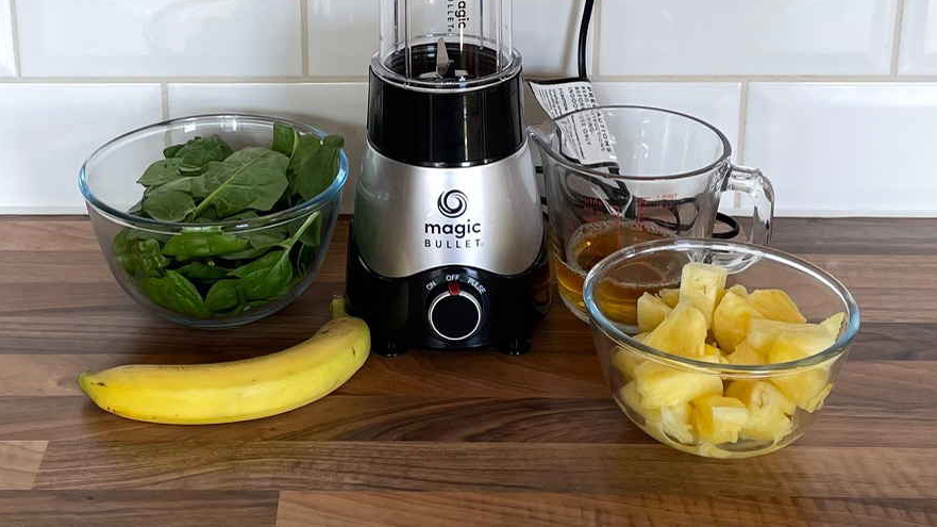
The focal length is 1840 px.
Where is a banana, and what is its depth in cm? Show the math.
Location: (234, 381)
Edges: (98, 405), (366, 358)
Size in the image = √((366 - 98)² + (405 - 358)²) = 272 px
Real size ≈ 14.5 cm
Depth = focal length × real size / size in the image = 1840 × 14.5 / 272 = 98.1 cm
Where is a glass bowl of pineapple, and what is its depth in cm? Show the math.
Location: (720, 343)
Edges: (588, 312), (841, 368)
Size in the image = √((841 - 588)² + (368 - 312)²) = 259 px
Real size ≈ 13.4 cm
Depth = focal length × real size / size in the image = 1840 × 13.4 / 259 = 95.2 cm
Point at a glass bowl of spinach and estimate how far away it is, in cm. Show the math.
Location: (215, 213)
Edges: (94, 226), (338, 199)
Size in the image = √((338 - 94)² + (226 - 199)²) = 245 px
Real size ≈ 14.1 cm
Depth = focal length × real size / size in the image = 1840 × 14.1 / 245 = 105.9 cm
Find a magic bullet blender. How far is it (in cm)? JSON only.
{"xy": [447, 118], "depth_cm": 99.2}
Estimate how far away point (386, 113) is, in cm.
100.8
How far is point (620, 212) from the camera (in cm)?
105.9
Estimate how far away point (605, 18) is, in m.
1.166
